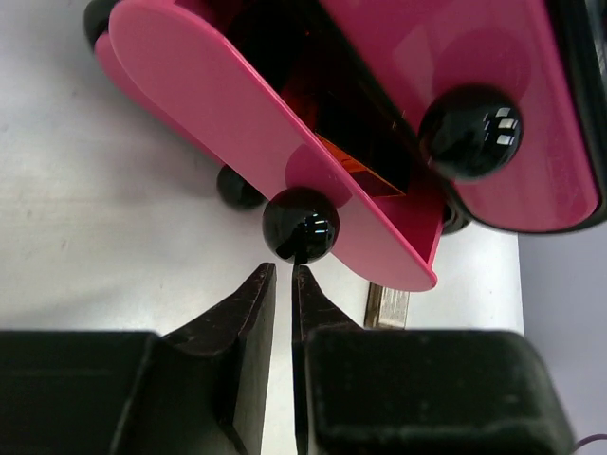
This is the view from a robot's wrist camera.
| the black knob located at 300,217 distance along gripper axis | 0.9 cm |
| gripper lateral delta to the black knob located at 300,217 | 0.7 cm to the right |
